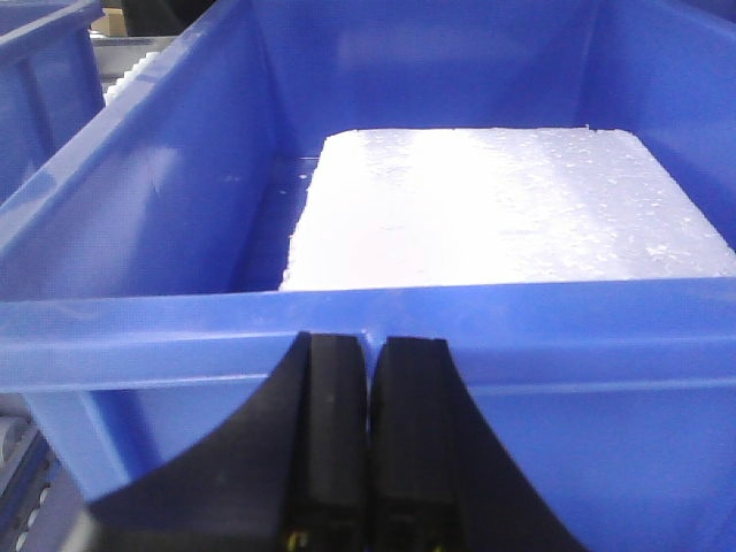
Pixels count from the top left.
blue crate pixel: (x=173, y=334)
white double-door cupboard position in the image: not in frame
